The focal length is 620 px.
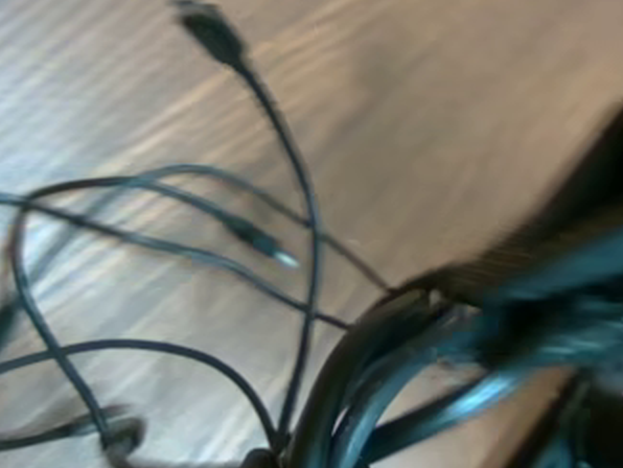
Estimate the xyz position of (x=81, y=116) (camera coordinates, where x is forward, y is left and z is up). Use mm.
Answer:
(351, 128, 65)

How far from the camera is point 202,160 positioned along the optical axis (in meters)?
0.383

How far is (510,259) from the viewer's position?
0.373 ft

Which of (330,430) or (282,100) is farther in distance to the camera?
(282,100)

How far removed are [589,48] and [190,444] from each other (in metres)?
0.482

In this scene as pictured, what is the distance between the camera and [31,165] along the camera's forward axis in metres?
0.336

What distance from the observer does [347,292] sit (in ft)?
1.399

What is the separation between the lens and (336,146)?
0.431 metres

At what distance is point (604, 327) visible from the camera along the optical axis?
0.342ft

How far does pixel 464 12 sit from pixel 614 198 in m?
0.404

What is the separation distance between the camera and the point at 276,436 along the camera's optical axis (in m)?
0.394

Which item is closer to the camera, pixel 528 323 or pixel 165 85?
pixel 528 323

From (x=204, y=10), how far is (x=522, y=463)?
0.404 metres

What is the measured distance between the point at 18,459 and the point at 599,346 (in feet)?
1.025

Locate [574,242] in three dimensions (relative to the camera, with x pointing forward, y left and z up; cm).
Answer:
(10.7, -4.5, -0.2)

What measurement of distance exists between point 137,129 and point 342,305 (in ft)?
0.571

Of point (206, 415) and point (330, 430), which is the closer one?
point (330, 430)

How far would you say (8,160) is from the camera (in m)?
0.331

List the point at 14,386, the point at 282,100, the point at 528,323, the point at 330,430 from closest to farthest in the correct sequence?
the point at 330,430 → the point at 528,323 → the point at 14,386 → the point at 282,100

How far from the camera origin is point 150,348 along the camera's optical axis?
14.15 inches

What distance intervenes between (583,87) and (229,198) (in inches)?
14.14

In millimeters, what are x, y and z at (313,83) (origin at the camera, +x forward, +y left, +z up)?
(425, -1, 101)

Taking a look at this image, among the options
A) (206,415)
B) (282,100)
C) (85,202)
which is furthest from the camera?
(282,100)
